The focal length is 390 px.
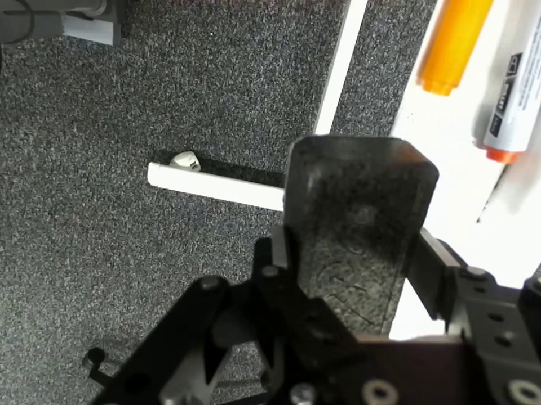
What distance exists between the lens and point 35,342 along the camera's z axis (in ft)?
4.406

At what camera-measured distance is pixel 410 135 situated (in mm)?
186

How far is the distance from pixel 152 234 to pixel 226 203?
0.245 m

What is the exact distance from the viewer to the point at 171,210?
3.617 feet

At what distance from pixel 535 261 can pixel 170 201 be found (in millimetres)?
984

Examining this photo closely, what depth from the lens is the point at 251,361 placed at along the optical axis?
137.7cm

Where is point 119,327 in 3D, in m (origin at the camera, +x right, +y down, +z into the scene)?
(-0.510, 0.425, 1.309)

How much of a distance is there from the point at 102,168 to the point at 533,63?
105.0cm

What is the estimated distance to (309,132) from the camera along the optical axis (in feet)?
3.257

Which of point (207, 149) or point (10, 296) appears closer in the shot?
point (207, 149)

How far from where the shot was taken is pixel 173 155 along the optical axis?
1027mm

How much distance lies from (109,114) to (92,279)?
547mm

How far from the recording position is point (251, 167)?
1039 mm

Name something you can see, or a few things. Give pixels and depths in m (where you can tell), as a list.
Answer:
- dark grey block (362, 197)
- orange marker (455, 48): 0.163 m

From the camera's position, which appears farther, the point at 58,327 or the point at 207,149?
the point at 58,327

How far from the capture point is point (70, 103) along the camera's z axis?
0.968m

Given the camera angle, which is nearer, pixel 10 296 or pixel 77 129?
pixel 77 129

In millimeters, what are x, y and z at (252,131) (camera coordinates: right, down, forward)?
(-46, -183, 995)
